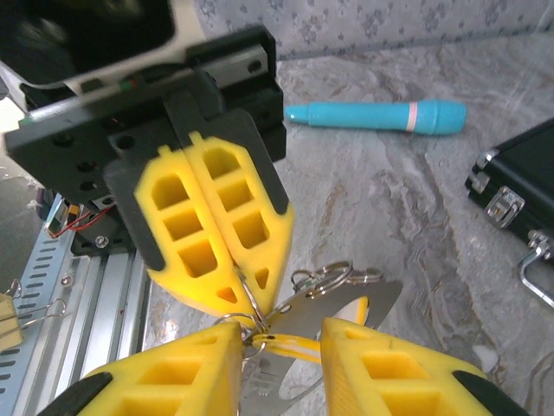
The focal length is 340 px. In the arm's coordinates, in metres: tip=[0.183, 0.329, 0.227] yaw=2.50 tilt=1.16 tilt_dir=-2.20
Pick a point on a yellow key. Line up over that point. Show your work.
Yellow key: pixel (286, 341)
Where the gripper would land: (283, 356)
Error right in the picture ≈ 0.001 m
Error up in the picture ≈ 0.004 m
Picture right, in the arm's axes = (cos(yaw), sin(yaw)) = (cos(2.50), sin(2.50)) = (-0.801, 0.598)
Picture up, in the arm's axes = (-sin(yaw), cos(yaw)) = (-0.598, -0.801)
Move = error right · picture right + error up · picture up = 0.001 · (-0.801, 0.598) + 0.004 · (-0.598, -0.801) = (-0.003, -0.003) m
New position = tip + move = (0.183, 0.329) + (-0.003, -0.003) = (0.180, 0.326) m
Length of the move = √((-0.003)² + (-0.003)²) = 0.004 m
Lined up before moving (within 0.02 m)? 0.004 < 0.02, so yes
